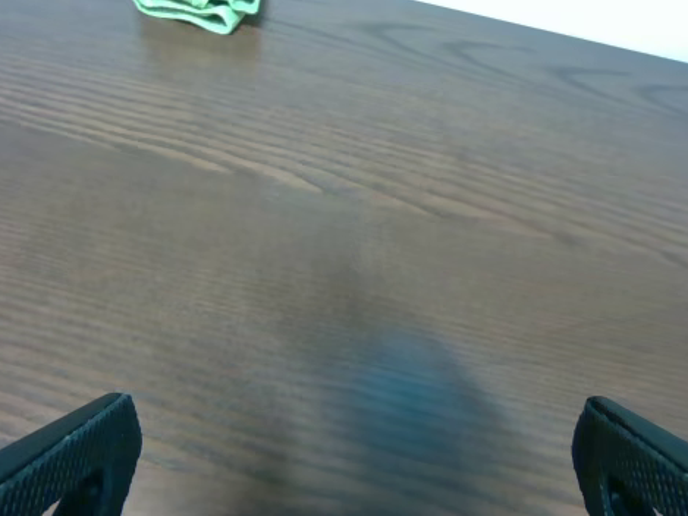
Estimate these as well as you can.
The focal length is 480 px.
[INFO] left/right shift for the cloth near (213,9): Left 4.8 inches.
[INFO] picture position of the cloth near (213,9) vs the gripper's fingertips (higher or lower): Higher.
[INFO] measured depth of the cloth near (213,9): 16.4 inches.
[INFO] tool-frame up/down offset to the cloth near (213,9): Up 3.2 inches.
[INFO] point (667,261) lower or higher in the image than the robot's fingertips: Higher.
